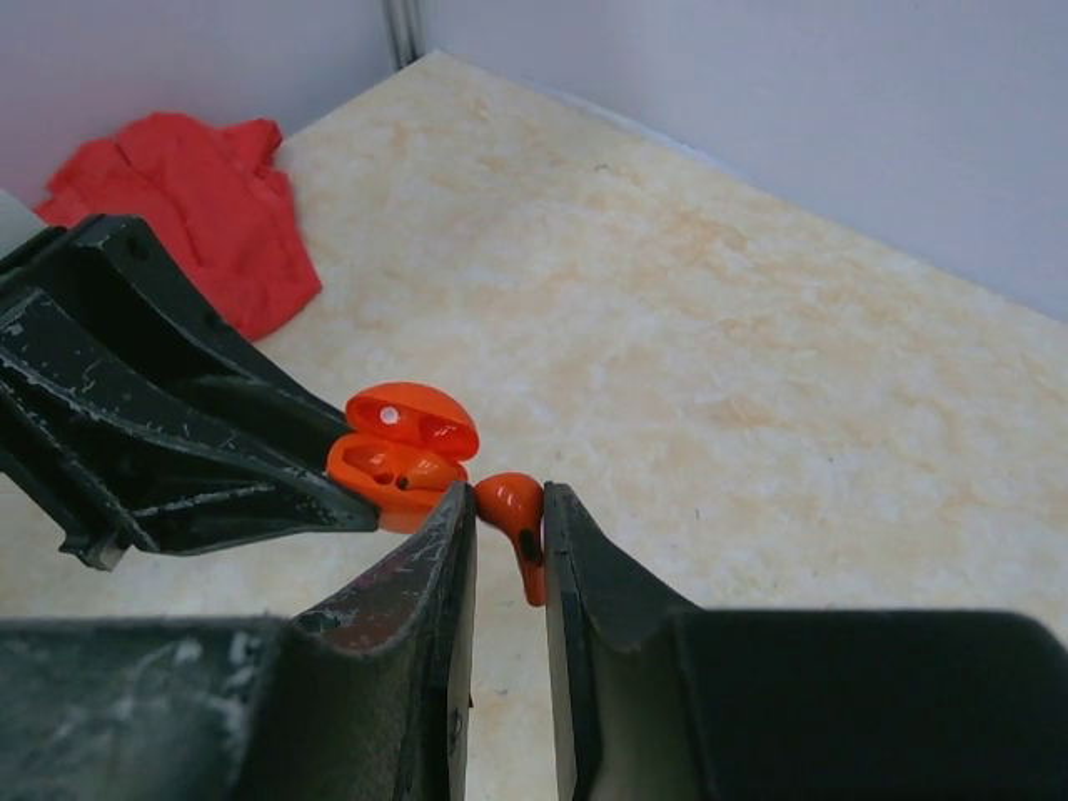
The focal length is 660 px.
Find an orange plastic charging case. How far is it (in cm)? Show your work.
Position in the image: (413, 438)
Edge pixels: (356, 492), (450, 397)
Size in the image = sqrt((450 - 356)**2 + (492 - 397)**2) = 134 px
Physical size ~ 4.4 cm
Depth = focal length * physical size / size in the image = 660 * 4.4 / 134 = 21.7 cm
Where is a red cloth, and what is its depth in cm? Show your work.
Position in the image: (202, 182)
Edge pixels: (103, 139), (308, 257)
Size in the image = sqrt((308 - 103)**2 + (257 - 139)**2) = 237 px
Physical size ~ 22.7 cm
Depth = focal length * physical size / size in the image = 660 * 22.7 / 237 = 63.2 cm
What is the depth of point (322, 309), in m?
0.566
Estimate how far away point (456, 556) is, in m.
0.099
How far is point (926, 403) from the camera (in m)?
0.499
